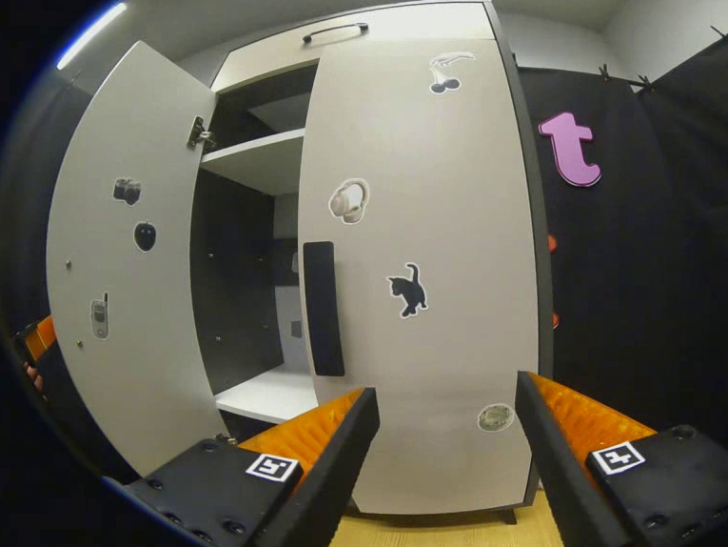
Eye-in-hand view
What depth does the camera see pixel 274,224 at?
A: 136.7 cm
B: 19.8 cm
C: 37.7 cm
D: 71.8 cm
D
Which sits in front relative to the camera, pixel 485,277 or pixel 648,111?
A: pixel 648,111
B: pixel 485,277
B
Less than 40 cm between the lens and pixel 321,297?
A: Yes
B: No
A
